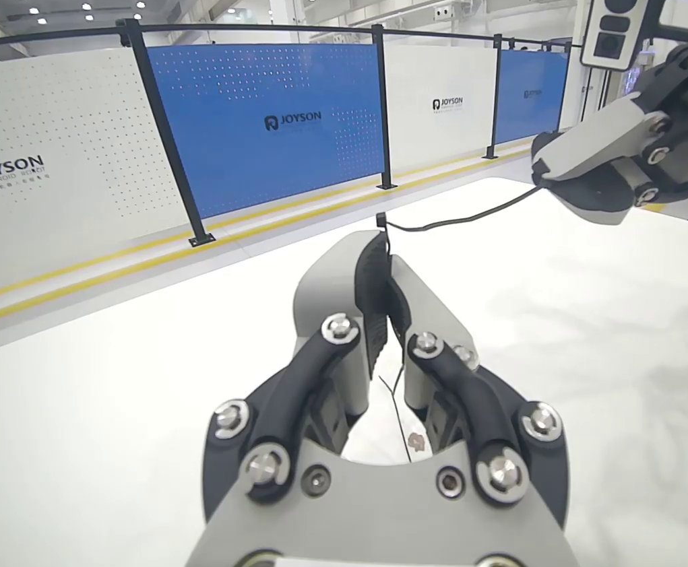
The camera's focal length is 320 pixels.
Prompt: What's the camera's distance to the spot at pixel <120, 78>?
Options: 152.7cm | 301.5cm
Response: 152.7cm

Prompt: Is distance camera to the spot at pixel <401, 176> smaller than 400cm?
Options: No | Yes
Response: Yes

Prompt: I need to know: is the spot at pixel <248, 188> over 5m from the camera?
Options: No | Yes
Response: No

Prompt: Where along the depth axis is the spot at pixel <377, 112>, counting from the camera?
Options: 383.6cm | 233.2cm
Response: 233.2cm

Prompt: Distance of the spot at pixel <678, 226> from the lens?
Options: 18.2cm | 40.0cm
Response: 40.0cm

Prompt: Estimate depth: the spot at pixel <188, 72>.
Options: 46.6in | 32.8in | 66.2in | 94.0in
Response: 66.2in

